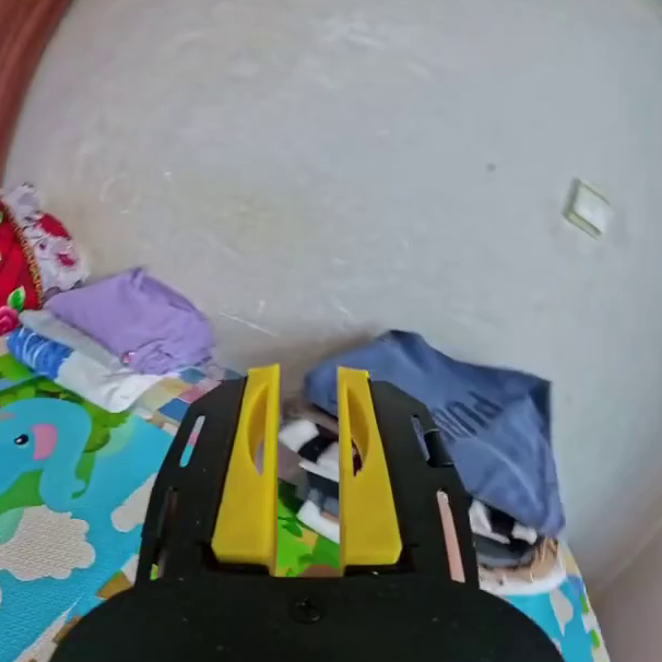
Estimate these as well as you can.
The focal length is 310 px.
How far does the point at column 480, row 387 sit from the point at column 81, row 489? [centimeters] 74.4 centimeters
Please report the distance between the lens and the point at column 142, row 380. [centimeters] 57.7 centimeters
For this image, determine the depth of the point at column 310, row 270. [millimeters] 755 millimeters
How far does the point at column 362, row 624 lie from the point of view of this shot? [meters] 0.036 meters
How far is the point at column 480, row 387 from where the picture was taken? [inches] 23.0 inches
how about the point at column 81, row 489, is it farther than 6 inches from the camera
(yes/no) yes
